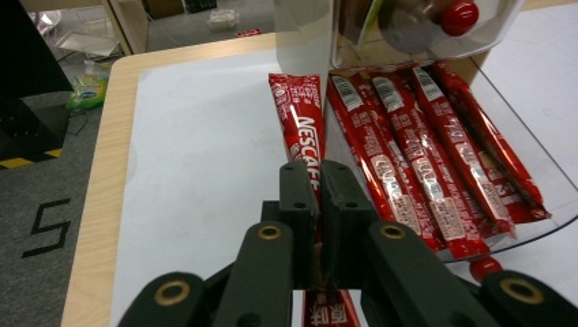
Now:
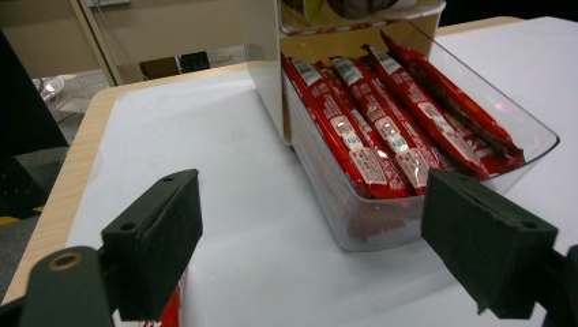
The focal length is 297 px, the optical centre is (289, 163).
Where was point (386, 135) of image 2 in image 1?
[422, 178]
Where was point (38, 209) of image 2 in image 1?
[50, 155]
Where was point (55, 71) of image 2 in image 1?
[53, 7]
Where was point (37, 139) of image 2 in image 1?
[42, 82]
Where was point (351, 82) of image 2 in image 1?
[390, 109]
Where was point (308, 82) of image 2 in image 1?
[349, 107]
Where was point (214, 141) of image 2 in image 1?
[244, 140]
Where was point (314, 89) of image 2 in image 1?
[354, 116]
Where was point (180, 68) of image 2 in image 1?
[185, 5]
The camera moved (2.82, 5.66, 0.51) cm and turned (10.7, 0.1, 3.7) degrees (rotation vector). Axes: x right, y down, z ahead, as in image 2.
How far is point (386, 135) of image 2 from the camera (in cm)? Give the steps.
Same point in image 1: (422, 178)
Lens distortion: small
Without the rotation = (422, 178) rotated by (-10.7, -0.1, -3.7) degrees = (427, 226)
Disparity in y = 226 − 135 = 91 px
Pixels from centre = 226 − 163 = 63 px
Depth = (focal length × move down − pixels from centre × move ahead) ÷ disparity = (297 × 5.66 − 63 × 0.51) ÷ 91 = (1681.02 − 32.13) ÷ 91 = 1648.89 ÷ 91 = 18.1 cm
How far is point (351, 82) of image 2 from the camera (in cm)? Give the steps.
Same point in image 1: (390, 109)
Lens distortion: small
Without the rotation = (390, 109) rotated by (-10.7, -0.1, -3.7) degrees = (386, 159)
Disparity in y = 159 − 82 = 77 px
Pixels from centre = 159 − 163 = -4 px
Depth = (focal length × move down − pixels from centre × move ahead) ÷ disparity = (297 × 5.66 − (-4) × 0.51) ÷ 77 = (1681.02 − (-2.04)) ÷ 77 = 1683.06 ÷ 77 = 21.9 cm
